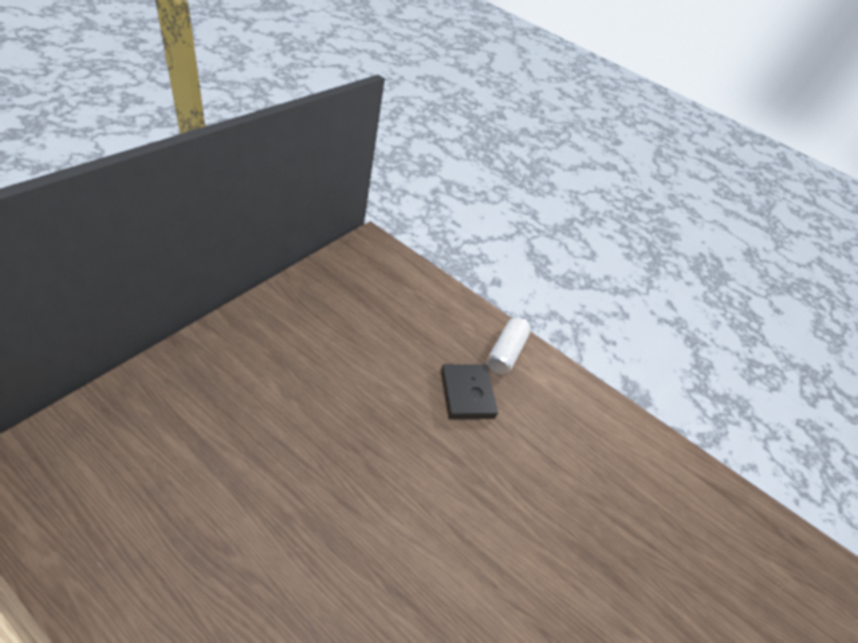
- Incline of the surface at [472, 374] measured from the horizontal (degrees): 0
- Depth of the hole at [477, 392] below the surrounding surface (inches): 0.2
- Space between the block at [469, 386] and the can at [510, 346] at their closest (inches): 0.3
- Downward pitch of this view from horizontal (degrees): 48
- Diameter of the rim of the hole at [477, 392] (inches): 1.0
